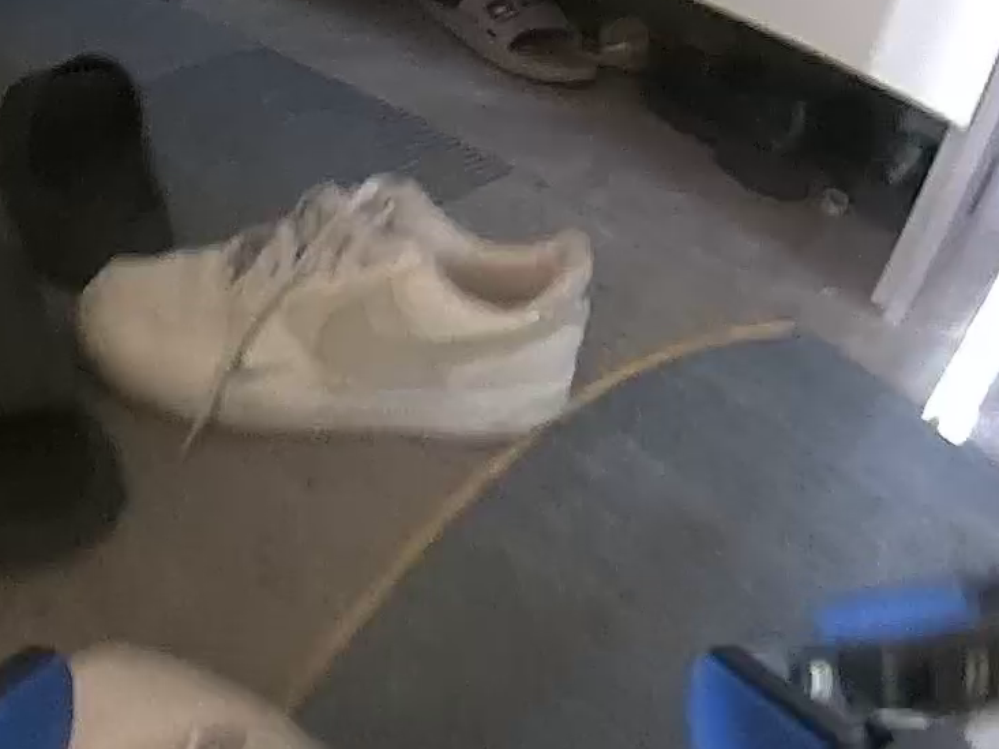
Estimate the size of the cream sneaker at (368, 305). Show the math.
True size ≈ 28.4 cm
Endpoints: (77, 298), (589, 312)
Apparent size = sqrt((589 - 77)^2 + (312 - 298)^2) = 512 px
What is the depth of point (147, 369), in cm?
53.8
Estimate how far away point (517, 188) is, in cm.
80.9
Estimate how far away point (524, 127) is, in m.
0.915
